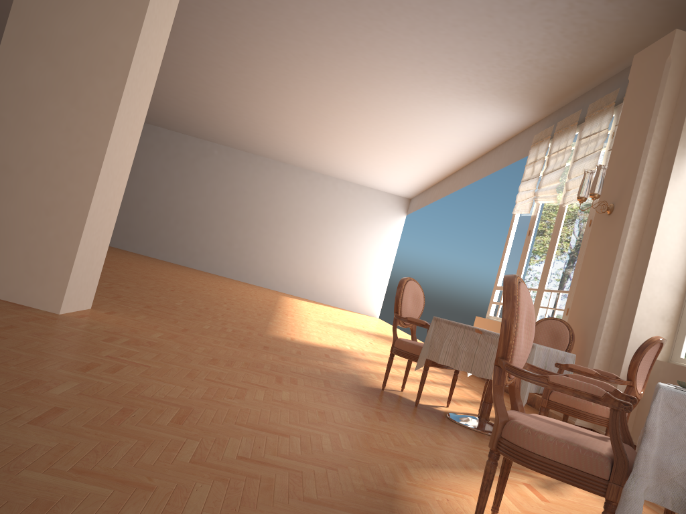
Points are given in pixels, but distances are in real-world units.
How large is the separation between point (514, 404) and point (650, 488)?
0.73m

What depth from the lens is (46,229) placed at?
4.17 metres

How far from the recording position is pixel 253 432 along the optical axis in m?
2.58

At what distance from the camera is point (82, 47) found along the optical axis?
4203mm

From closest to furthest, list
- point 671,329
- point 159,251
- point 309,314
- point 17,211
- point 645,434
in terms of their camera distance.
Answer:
point 645,434
point 17,211
point 671,329
point 309,314
point 159,251

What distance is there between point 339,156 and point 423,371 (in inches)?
474

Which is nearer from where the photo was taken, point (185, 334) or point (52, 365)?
point (52, 365)

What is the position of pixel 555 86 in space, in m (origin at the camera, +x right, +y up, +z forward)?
(2.82, 2.35, 7.87)

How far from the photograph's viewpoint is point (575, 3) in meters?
5.85

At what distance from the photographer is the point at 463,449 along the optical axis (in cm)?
337

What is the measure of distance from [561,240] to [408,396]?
11.2 feet

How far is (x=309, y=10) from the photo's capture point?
7590 millimetres

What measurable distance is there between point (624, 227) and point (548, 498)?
2765 millimetres

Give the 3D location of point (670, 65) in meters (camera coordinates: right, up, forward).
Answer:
(2.66, 1.61, 4.83)

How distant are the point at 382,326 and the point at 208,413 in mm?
12200

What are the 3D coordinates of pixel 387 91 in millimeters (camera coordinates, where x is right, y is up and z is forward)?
(734, 2850, 9786)

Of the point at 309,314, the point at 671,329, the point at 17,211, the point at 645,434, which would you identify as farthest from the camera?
the point at 309,314

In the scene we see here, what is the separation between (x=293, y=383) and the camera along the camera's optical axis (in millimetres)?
3977

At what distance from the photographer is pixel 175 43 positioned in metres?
10.3

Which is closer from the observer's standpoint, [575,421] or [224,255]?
[575,421]

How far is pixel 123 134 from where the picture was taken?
447 cm

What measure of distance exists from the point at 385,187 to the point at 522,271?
1066cm

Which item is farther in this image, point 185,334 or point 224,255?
point 224,255
